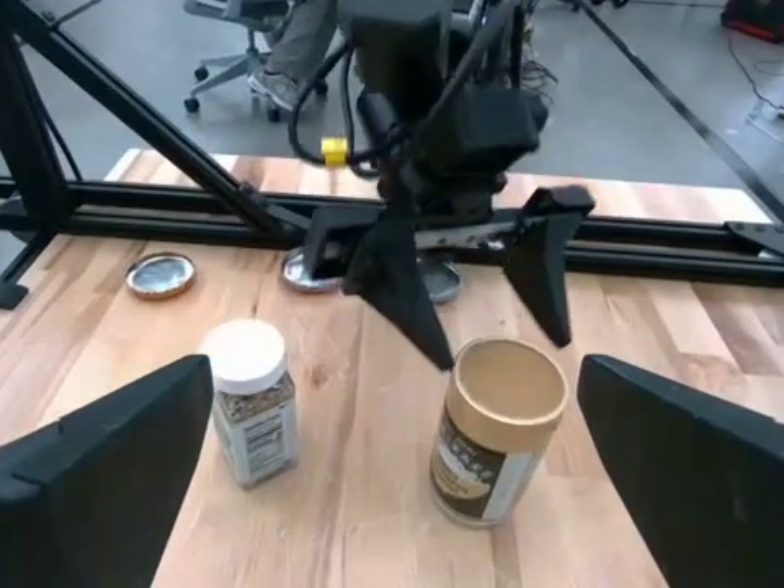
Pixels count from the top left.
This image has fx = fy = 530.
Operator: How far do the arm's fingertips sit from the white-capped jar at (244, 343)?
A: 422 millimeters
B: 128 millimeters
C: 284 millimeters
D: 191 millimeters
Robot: D
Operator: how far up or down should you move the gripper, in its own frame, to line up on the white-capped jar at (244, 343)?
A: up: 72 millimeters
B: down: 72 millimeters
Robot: B
